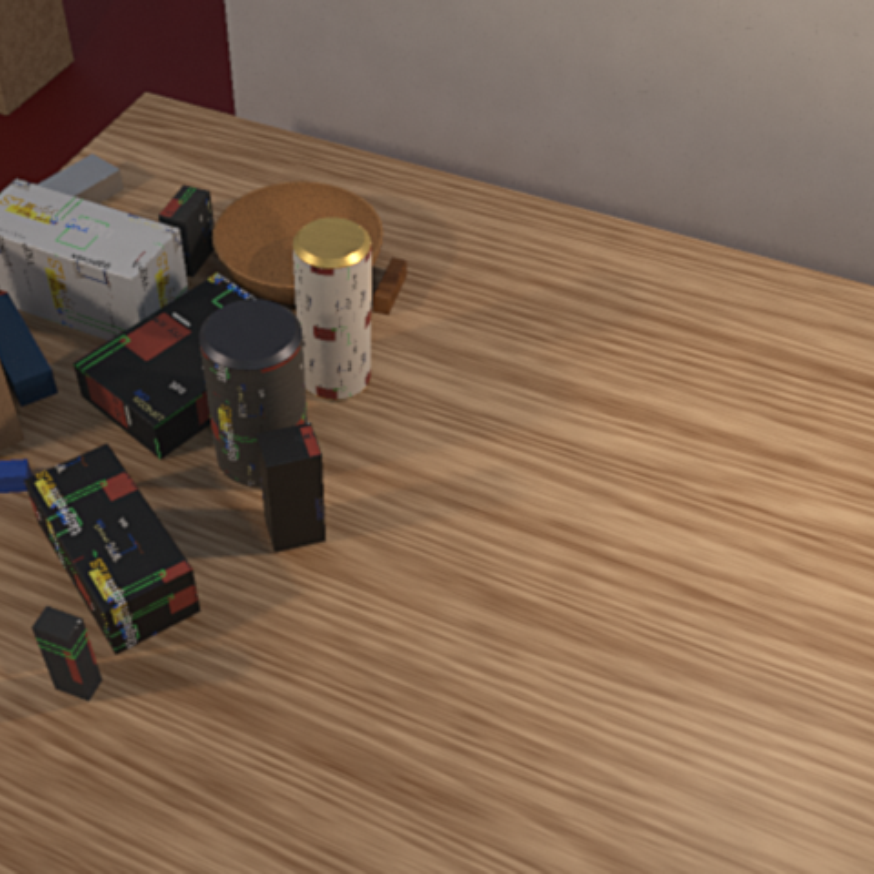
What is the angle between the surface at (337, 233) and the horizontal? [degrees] 0
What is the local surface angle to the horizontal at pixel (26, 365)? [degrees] 0
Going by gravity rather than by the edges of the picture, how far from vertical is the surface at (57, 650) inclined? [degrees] 0
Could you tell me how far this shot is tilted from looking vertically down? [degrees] 42
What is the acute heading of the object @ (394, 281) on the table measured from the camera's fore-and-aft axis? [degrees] 13
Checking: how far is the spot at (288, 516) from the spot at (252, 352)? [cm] 11
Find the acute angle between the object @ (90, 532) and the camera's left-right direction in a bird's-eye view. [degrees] 55
